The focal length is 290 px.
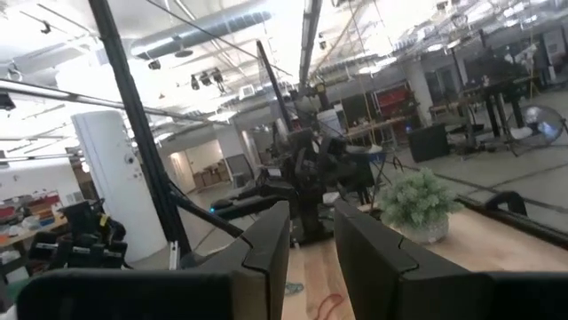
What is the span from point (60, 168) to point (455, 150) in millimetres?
6031

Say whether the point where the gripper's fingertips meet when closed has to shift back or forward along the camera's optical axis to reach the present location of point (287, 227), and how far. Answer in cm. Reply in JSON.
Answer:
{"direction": "back", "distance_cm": 1.8}

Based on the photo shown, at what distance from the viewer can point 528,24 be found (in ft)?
13.040

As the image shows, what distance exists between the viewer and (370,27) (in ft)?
15.188

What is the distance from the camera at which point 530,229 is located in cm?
49.4

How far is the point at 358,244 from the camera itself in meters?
0.080

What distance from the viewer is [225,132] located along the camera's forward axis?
481.8 cm

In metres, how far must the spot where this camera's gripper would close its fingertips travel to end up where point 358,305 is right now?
0.037

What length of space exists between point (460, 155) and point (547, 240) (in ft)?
15.364

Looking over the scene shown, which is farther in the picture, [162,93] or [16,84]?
[162,93]

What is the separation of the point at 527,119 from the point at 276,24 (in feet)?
11.882

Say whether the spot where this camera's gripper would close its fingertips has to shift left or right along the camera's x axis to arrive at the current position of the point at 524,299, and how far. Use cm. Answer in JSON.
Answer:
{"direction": "right", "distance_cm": 2.0}

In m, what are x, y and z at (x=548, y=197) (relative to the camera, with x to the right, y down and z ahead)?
(2.263, 0.314, 2.456)

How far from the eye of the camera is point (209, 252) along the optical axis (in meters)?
0.916

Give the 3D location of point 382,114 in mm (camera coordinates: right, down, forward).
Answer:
(1578, -759, 4684)

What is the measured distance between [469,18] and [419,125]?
1717 millimetres

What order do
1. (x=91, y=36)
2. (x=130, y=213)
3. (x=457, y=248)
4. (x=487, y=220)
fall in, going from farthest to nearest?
(x=130, y=213) → (x=91, y=36) → (x=487, y=220) → (x=457, y=248)

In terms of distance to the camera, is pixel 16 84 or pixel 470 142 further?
pixel 470 142

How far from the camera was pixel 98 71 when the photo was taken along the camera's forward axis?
3.778 meters

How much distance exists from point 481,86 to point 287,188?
4707 millimetres

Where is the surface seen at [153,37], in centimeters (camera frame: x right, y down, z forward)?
(-152.5, -143.6, 335.2)

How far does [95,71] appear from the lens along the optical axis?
12.346ft

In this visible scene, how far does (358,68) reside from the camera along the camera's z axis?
471.0cm

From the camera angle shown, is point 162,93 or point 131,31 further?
point 162,93

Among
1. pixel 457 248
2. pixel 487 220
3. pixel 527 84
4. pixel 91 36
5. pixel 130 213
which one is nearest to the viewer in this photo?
pixel 457 248

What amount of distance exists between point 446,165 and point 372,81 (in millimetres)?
1734

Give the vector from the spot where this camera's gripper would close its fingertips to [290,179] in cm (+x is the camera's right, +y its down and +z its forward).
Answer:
(0.5, 2.8, 63.8)
